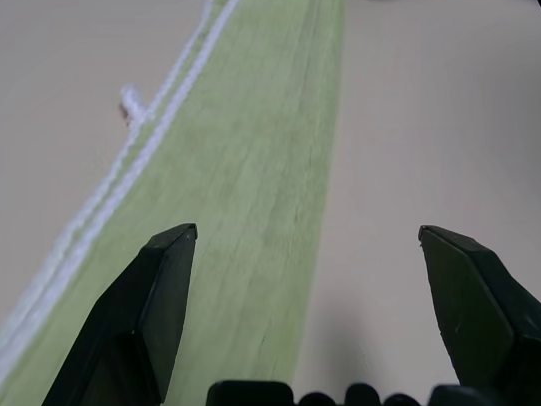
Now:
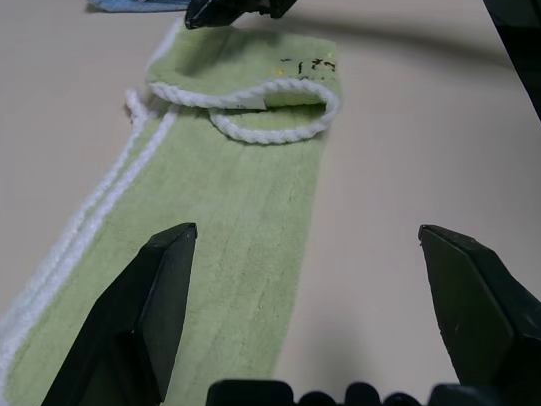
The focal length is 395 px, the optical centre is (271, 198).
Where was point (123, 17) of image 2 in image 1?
out of view
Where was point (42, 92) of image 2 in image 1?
[55, 69]
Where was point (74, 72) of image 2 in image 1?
[89, 46]
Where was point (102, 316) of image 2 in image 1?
on the gripper
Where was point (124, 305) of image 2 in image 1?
on the gripper
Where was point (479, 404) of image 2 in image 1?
on the gripper
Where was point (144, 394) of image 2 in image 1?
on the gripper
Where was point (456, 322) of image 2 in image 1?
on the gripper
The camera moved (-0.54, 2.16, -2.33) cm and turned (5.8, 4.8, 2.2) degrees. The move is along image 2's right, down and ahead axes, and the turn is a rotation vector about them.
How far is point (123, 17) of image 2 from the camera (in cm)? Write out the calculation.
In image 1: out of view, so can't triangulate
Estimated depth ≈ 37.4 cm
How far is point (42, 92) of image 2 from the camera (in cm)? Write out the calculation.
In image 1: (55, 69)
Lens distortion: small
Without the rotation = (55, 69) rotated by (-5.8, -4.8, -2.2) degrees = (12, 116)
Shift in x = 12 − 42 = -30 px
Pixels from centre = 12 − 271 = -259 px
Depth = (focal length × move right − pixels from centre × move ahead) ÷ shift = (395 × (-0.54) − (-259) × (-2.33)) ÷ (-30) = (-213.3 − 603.47) ÷ (-30) = -816.77 ÷ (-30) = 27.2 cm
